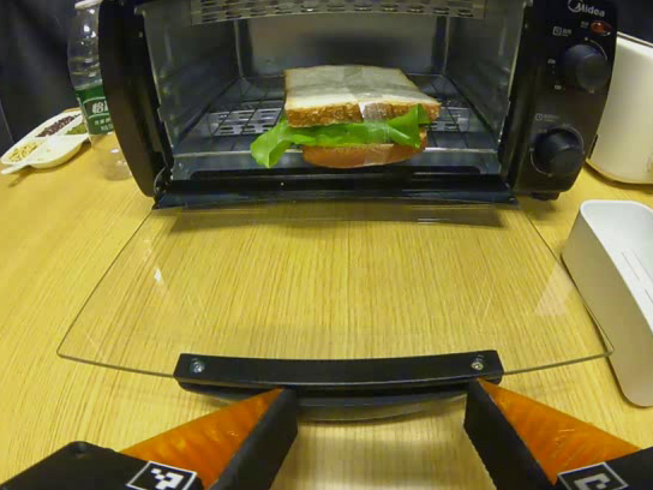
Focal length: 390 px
Query: how far away is the white toaster seen at x=645, y=109 from the camera in this shot
Tell me briefly.
Result: Roughly 22.4 centimetres from the viewpoint.
Query: how far away is the sandwich seen at x=349, y=114 from the camera in this shot
Tell me briefly.
Result: Roughly 22.8 centimetres from the viewpoint.
Query: how far away is the black electric oven seen at x=561, y=88 from the camera in this shot
Tell me briefly.
Result: Roughly 18.9 centimetres from the viewpoint.
Query: how far away is the spot at pixel x=447, y=155 from the camera in this shot
Tell me briefly.
Result: Roughly 25.4 centimetres from the viewpoint.
Query: how far away is the spot at pixel x=259, y=466 from the camera in this shot
Tell me briefly.
Result: Roughly 10.2 centimetres from the viewpoint.
